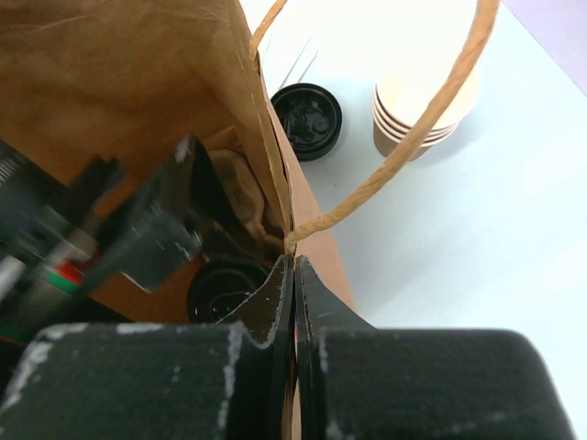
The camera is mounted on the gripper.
Okay, how far behind the point at (220,203) does the point at (370,132) sit, in mm? No need to be exact. Answer in JSON.
Answer: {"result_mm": 257}
how far is it the loose lid located at (308,119) to the point at (536,220)
Answer in mm. No need to be exact. Answer in JSON.
Answer: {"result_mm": 291}
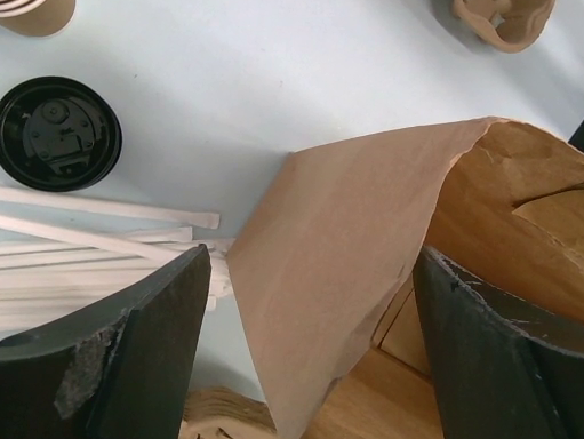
Okay, how far behind the point at (137,352) does the lone black lid located at (55,134) sit, in mm? No need to be exact. Answer in JSON.
Answer: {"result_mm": 277}
how far is it the lone black lid located at (55,134) to the point at (137,352)
Answer in mm. No need to be exact. Answer in JSON.
Answer: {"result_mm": 335}
